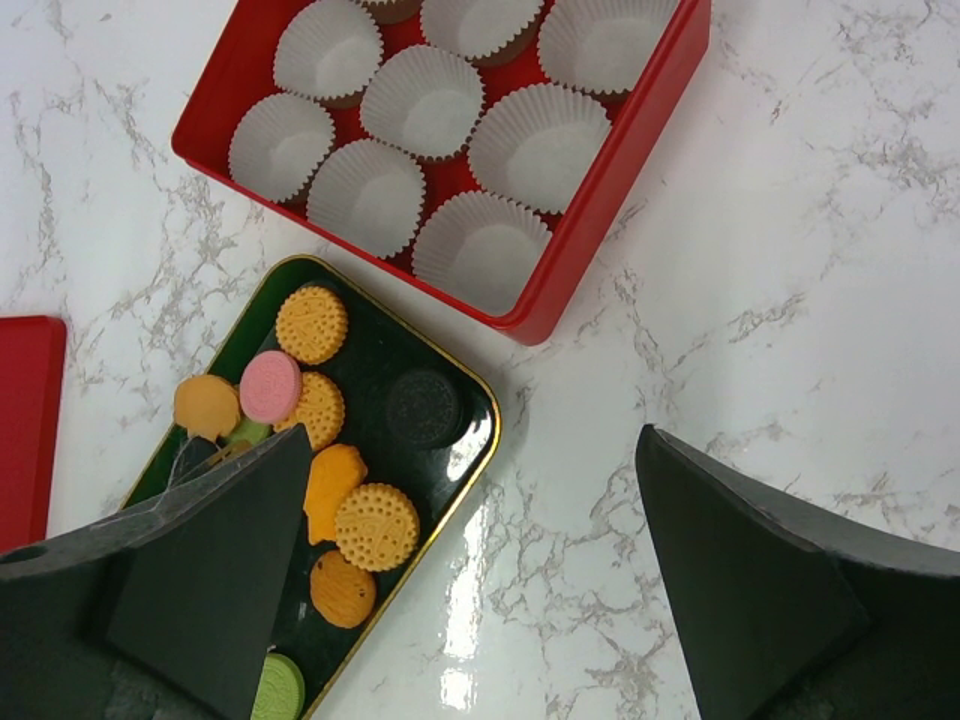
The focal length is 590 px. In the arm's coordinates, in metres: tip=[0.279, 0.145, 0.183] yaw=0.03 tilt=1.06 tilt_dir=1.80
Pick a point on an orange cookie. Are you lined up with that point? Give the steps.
Orange cookie: pixel (341, 588)
Spot straight below the gripper: (583, 450)
Error right in the image ≈ -0.137 m
Error up in the image ≈ -0.076 m
Image right, in the arm's axes = (cos(yaw), sin(yaw)) = (cos(0.03), sin(0.03)) = (1.000, 0.030)
Image up, in the arm's axes = (-sin(yaw), cos(yaw)) = (-0.030, 1.000)
Move = error right × image right + error up × image up = -0.137 × (1.000, 0.030) + (-0.076) × (-0.030, 1.000) = (-0.135, -0.080) m
Goal = tip + move = (0.279, 0.145) + (-0.135, -0.080) = (0.144, 0.065) m
Distance to move = √((-0.135)² + (-0.080)²) = 0.157 m
Lined up (within 0.02 m)? 0.157 ≥ 0.02, so no
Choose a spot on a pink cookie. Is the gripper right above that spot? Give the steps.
Pink cookie: pixel (272, 386)
Spot straight below the gripper: (583, 450)
Error right in the image ≈ -0.179 m
Error up in the image ≈ 0.040 m
Image right, in the arm's axes = (cos(yaw), sin(yaw)) = (cos(0.03), sin(0.03)) = (1.000, 0.030)
Image up, in the arm's axes = (-sin(yaw), cos(yaw)) = (-0.030, 1.000)
Move = error right × image right + error up × image up = -0.179 × (1.000, 0.030) + 0.040 × (-0.030, 1.000) = (-0.180, 0.035) m
Goal = tip + move = (0.279, 0.145) + (-0.180, 0.035) = (0.099, 0.180) m
Distance to move = √((-0.180)² + 0.035²) = 0.183 m
Lined up (within 0.02 m)? 0.183 ≥ 0.02, so no
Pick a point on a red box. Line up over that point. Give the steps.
Red box: pixel (234, 83)
Spot straight below the gripper: (583, 450)
Error right in the image ≈ -0.198 m
Error up in the image ≈ 0.227 m
Image right, in the arm's axes = (cos(yaw), sin(yaw)) = (cos(0.03), sin(0.03)) = (1.000, 0.030)
Image up, in the arm's axes = (-sin(yaw), cos(yaw)) = (-0.030, 1.000)
Move = error right × image right + error up × image up = -0.198 × (1.000, 0.030) + 0.227 × (-0.030, 1.000) = (-0.205, 0.221) m
Goal = tip + move = (0.279, 0.145) + (-0.205, 0.221) = (0.074, 0.366) m
Distance to move = √((-0.205)² + 0.221²) = 0.301 m
Already lined up (within 0.02 m)? 0.301 ≥ 0.02, so no
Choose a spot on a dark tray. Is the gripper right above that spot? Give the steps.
Dark tray: pixel (384, 348)
Spot straight below the gripper: (583, 450)
Error right in the image ≈ -0.114 m
Error up in the image ≈ 0.061 m
Image right, in the arm's axes = (cos(yaw), sin(yaw)) = (cos(0.03), sin(0.03)) = (1.000, 0.030)
Image up, in the arm's axes = (-sin(yaw), cos(yaw)) = (-0.030, 1.000)
Move = error right × image right + error up × image up = -0.114 × (1.000, 0.030) + 0.061 × (-0.030, 1.000) = (-0.116, 0.058) m
Goal = tip + move = (0.279, 0.145) + (-0.116, 0.058) = (0.163, 0.203) m
Distance to move = √((-0.116)² + 0.058²) = 0.130 m
Lined up (within 0.02 m)? 0.130 ≥ 0.02, so no
